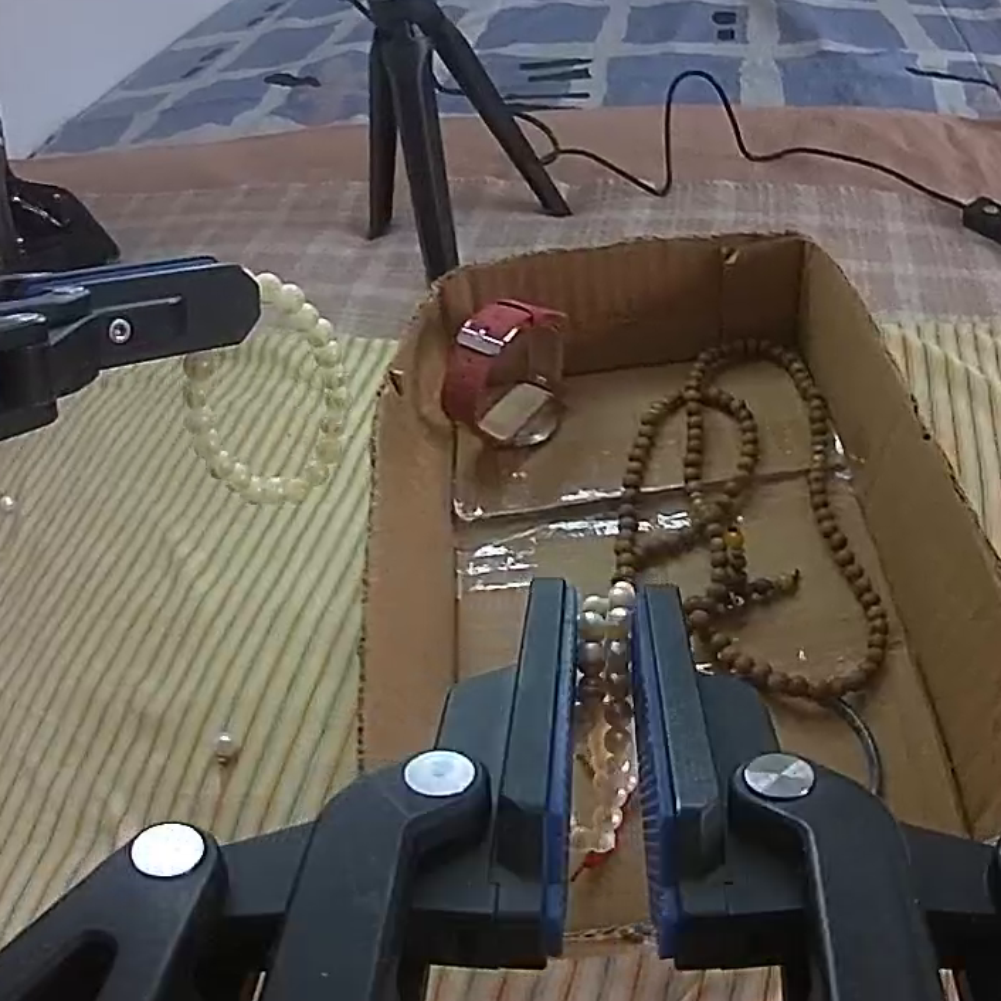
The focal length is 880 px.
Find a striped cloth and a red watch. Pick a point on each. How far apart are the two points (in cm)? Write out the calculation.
Striped cloth: at (80, 641), depth ≈ 30.8 cm
Red watch: at (505, 366), depth ≈ 33.2 cm
Difference across the image ≈ 21.3 cm
Depth difference = 33.2 - 30.8 = 2.4 cm
Straight-line distance = √(difference across the image² + depth difference²) = √(21.3² + 2.4²) = 21.4 cm
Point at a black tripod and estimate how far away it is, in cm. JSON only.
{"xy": [403, 122], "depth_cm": 40.3}
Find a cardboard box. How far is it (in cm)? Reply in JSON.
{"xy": [474, 519], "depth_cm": 33.6}
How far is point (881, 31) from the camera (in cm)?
75.7
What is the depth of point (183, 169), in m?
0.63
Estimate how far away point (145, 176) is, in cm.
63.2
